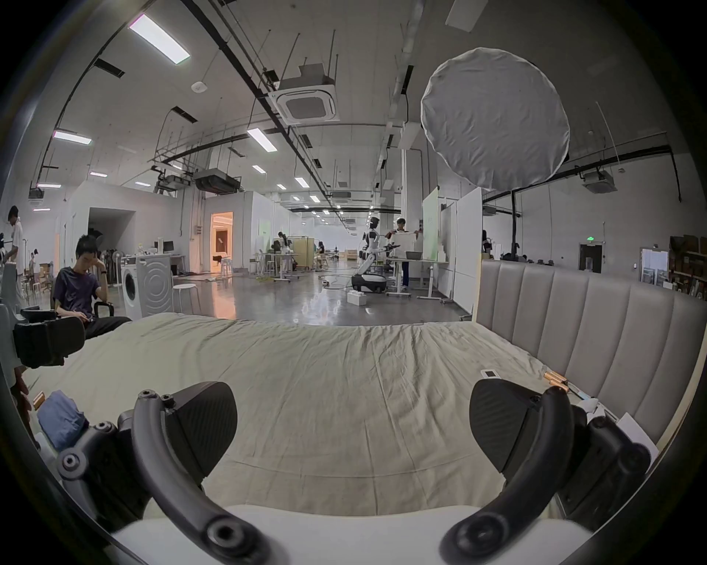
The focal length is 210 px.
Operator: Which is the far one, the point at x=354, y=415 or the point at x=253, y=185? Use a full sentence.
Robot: Depth comparison of the point at x=354, y=415 and the point at x=253, y=185: the farther is the point at x=253, y=185.
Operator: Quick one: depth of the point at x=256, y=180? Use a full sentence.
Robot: The distance from the camera to the point at x=256, y=180 is 6.69m.
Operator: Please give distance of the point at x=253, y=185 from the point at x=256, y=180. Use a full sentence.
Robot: The segment joining the point at x=253, y=185 and the point at x=256, y=180 has a length of 0.22m.
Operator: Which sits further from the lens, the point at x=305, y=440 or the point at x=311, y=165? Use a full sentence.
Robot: Comparing the point at x=311, y=165 with the point at x=305, y=440, the object at greater depth is the point at x=311, y=165.
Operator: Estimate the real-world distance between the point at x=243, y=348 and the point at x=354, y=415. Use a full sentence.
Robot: A string stretched from the point at x=243, y=348 to the point at x=354, y=415 would measure 0.51m.
